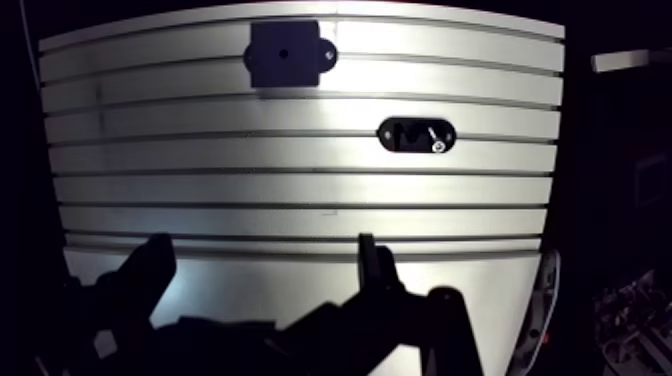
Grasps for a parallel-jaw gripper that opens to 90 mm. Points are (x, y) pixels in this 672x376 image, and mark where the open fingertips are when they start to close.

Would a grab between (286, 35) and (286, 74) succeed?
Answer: No

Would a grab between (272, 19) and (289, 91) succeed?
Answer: Yes

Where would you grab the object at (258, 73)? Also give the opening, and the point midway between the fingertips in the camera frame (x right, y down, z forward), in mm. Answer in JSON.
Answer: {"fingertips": [[284, 19], [289, 90]], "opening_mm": 85, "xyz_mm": [-52, -166, 422]}

